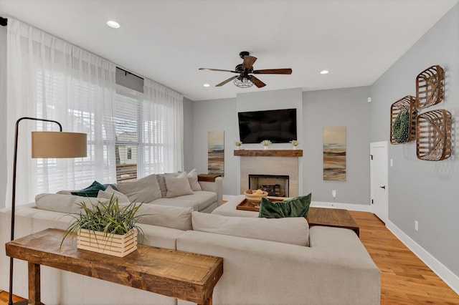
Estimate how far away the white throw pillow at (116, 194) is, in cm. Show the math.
Opposite edges: (98, 193), (129, 201)
Physical size ≈ 34.0 cm
Size in pixels = √((129 - 98)² + (201 - 193)²) = 32 px
Focal length ≈ 210 px
Distance from the camera = focal length × physical size / size in pixels = 210 × 34.0 / 32 = 223.1 cm
